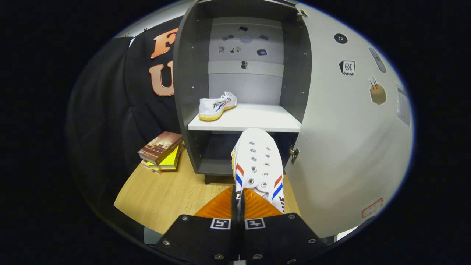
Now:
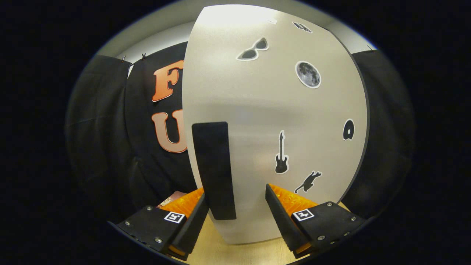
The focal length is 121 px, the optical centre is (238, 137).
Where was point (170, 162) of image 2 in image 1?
[162, 107]
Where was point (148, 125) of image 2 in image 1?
[144, 77]
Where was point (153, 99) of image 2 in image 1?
[152, 56]
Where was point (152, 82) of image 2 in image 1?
[152, 45]
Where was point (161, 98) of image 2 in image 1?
[159, 54]
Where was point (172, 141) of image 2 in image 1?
[165, 86]
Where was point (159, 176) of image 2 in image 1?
[151, 123]
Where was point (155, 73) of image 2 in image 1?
[155, 38]
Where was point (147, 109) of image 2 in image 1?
[145, 65]
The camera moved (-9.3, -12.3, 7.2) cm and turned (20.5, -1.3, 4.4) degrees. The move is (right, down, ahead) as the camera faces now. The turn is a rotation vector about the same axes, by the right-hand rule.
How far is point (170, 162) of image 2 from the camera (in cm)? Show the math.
Match in image 1: (162, 107)
Lens distortion: too large to triangulate
Estimated depth: about 67.2 cm
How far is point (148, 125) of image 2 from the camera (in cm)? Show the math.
Match in image 1: (144, 77)
Lens distortion: too large to triangulate
Estimated depth: about 63.0 cm
